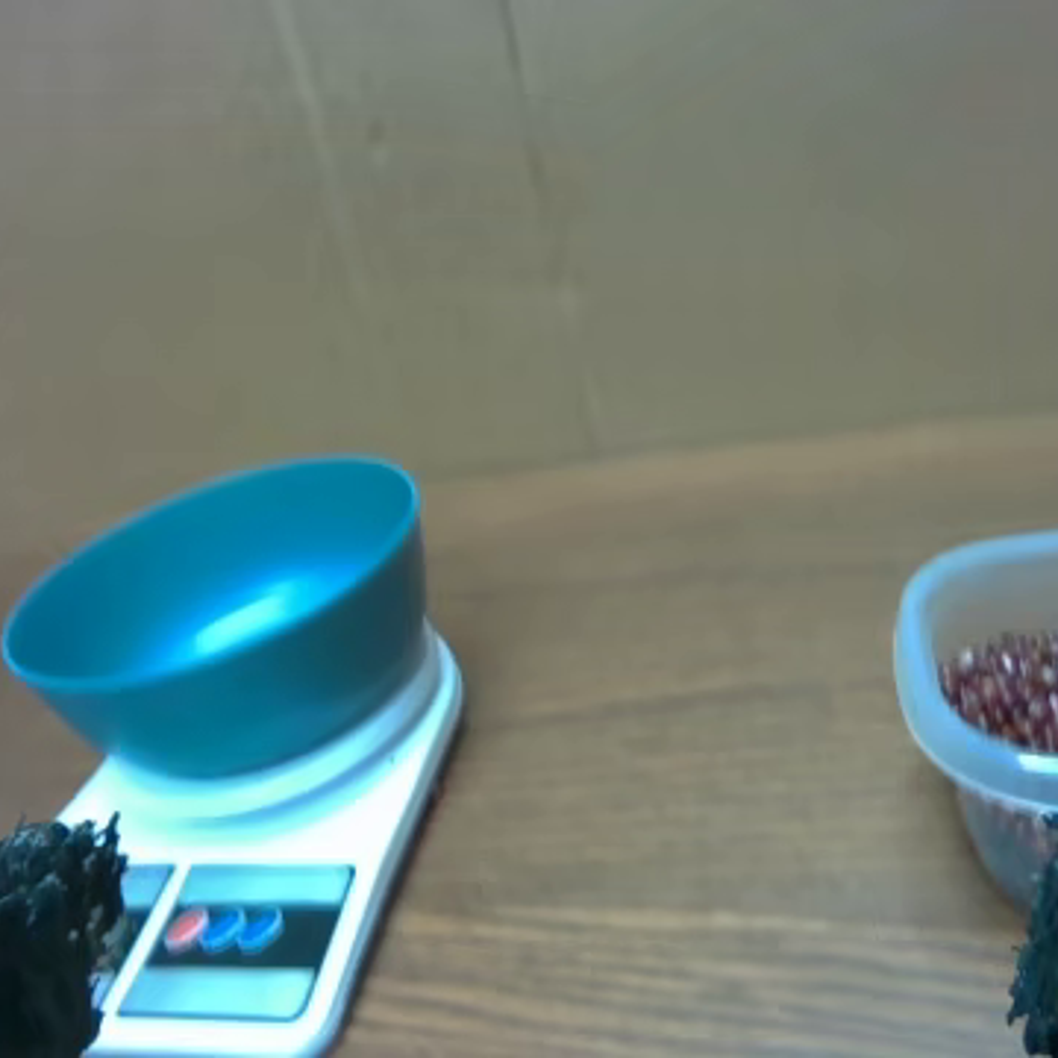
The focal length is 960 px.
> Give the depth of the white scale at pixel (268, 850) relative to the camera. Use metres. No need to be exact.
0.34 metres or so.
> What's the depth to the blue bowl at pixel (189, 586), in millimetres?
Close to 443 millimetres.
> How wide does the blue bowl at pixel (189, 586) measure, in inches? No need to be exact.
Just about 5 inches.
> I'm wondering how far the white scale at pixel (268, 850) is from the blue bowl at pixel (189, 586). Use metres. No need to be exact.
It comes to 0.15 metres.
